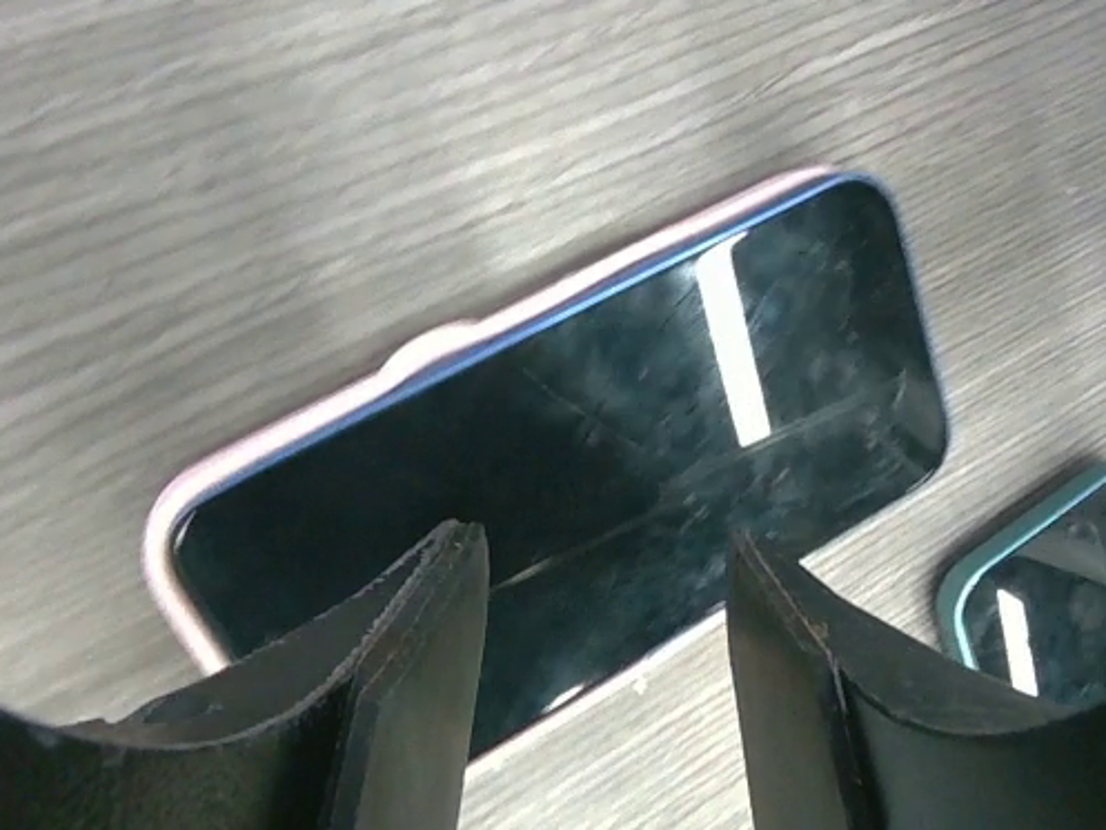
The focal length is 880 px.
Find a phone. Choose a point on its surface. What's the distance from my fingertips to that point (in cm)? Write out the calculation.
Where the fingertips would meet: at (603, 550), depth ≈ 14.9 cm
Phone: at (733, 372), depth ≈ 17.1 cm
Ahead = object depth − fingertip depth = 17.1 − 14.9 = 2.2 cm
Right of the fingertips ≈ 2.5 cm
Down from the fingertips ≈ -3.2 cm
Total distance = √(ahead² + right² + down²) = √(2.2² + 2.5² + (-3.2)²) = 4.6 cm
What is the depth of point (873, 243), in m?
0.177
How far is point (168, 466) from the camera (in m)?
0.144
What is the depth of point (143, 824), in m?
0.048
